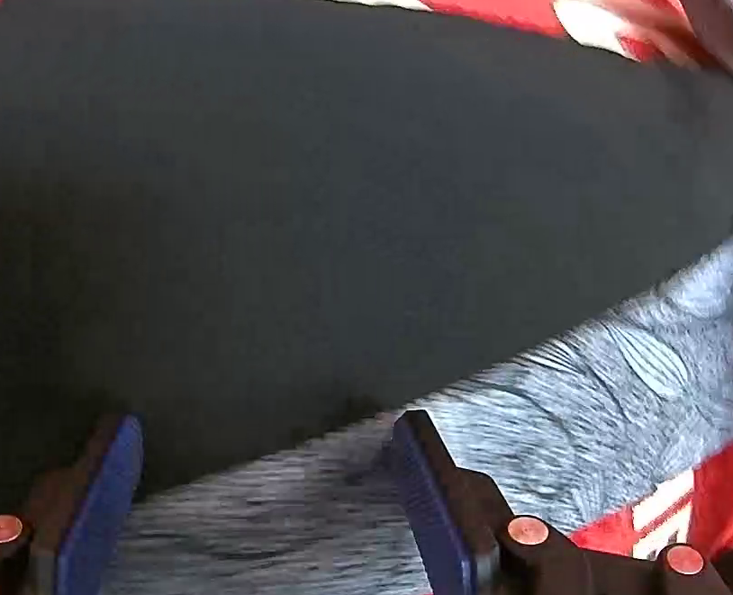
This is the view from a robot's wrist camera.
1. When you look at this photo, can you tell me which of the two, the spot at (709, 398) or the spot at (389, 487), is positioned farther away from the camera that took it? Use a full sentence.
In this photo, of the spot at (709, 398) and the spot at (389, 487), the more distant one is the spot at (709, 398).
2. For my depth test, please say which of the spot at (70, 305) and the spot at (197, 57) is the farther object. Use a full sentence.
From the camera's viewpoint, the farther of the spot at (70, 305) and the spot at (197, 57) is the spot at (197, 57).
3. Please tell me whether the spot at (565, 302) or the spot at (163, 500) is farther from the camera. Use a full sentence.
In this photo, of the spot at (565, 302) and the spot at (163, 500), the more distant one is the spot at (565, 302).
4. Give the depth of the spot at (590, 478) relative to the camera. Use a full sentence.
Relative to the camera, the spot at (590, 478) sits at a depth of 16 cm.
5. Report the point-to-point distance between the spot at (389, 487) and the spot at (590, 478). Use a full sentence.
Taking depth into account, the spot at (389, 487) and the spot at (590, 478) are 7 cm apart.
